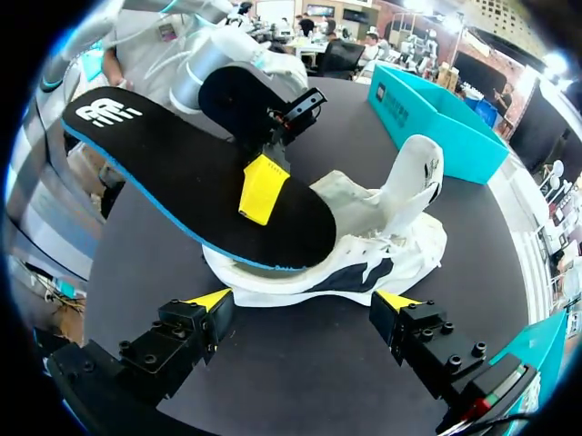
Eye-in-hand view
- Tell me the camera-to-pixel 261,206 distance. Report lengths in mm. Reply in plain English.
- Pixel 261,206 sits about 119 millimeters away.
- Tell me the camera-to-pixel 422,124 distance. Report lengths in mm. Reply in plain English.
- Pixel 422,124 sits about 268 millimeters away.
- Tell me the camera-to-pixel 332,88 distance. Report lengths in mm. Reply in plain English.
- Pixel 332,88 sits about 560 millimeters away.
